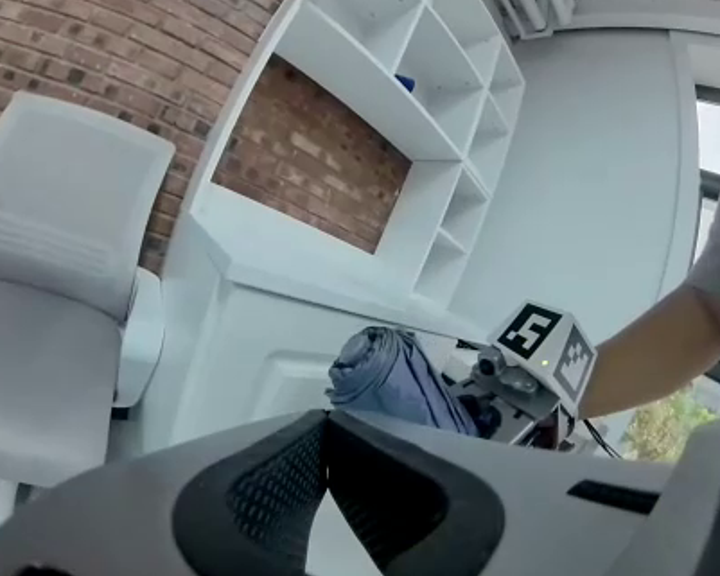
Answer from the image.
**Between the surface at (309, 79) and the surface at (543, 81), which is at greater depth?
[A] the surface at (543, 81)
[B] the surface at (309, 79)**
A

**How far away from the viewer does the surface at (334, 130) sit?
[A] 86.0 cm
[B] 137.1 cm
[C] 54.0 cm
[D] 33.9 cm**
A

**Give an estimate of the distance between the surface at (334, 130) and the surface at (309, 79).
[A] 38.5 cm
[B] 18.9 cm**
B

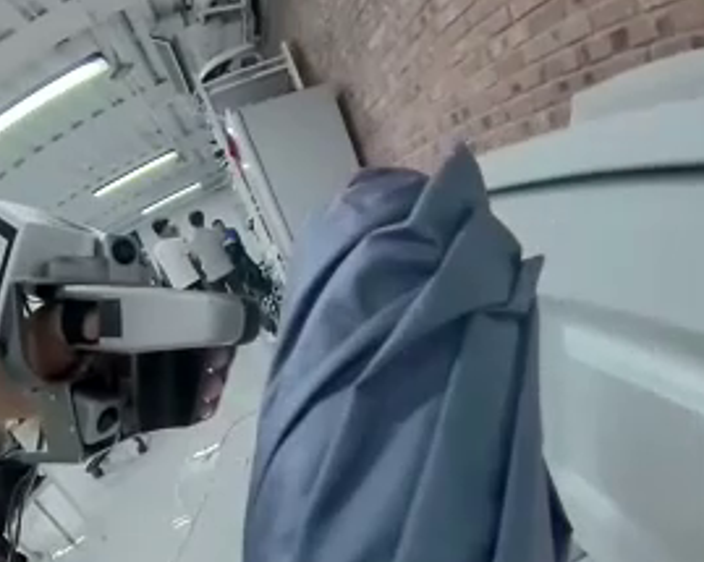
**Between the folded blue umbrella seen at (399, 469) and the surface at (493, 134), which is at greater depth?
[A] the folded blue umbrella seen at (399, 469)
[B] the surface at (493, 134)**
B

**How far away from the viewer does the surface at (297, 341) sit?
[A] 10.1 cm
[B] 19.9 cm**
A

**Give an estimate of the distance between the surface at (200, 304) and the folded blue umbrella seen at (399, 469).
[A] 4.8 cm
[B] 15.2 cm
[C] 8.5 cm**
B

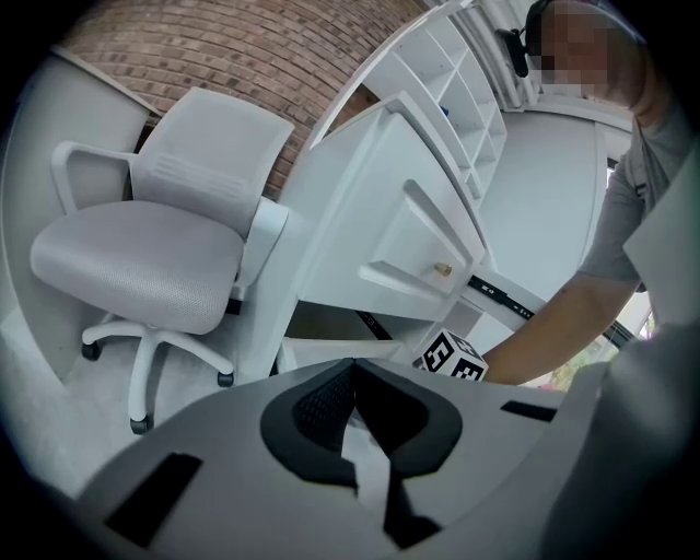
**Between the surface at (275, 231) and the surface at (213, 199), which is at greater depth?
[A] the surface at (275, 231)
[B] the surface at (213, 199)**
B

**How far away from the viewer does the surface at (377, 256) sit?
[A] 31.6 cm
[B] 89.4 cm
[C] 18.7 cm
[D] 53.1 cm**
C

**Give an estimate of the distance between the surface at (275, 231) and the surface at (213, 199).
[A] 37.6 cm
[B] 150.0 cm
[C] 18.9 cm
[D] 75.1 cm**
A

